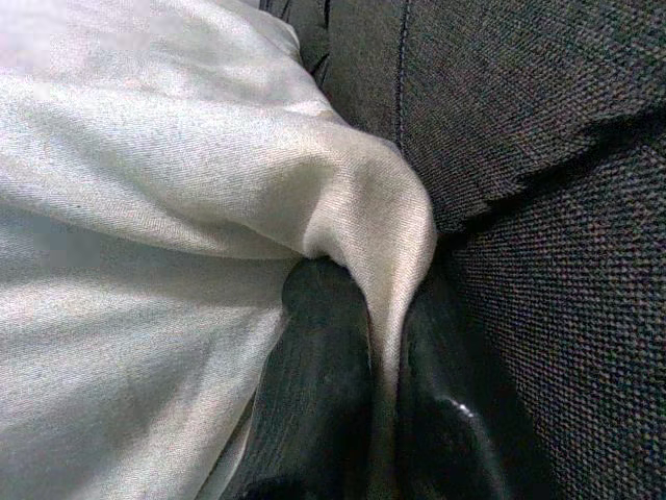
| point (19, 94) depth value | 7.3 centimetres |
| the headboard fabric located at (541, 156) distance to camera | 6.8 centimetres |
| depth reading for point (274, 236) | 7.6 centimetres |
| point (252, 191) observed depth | 6.8 centimetres |
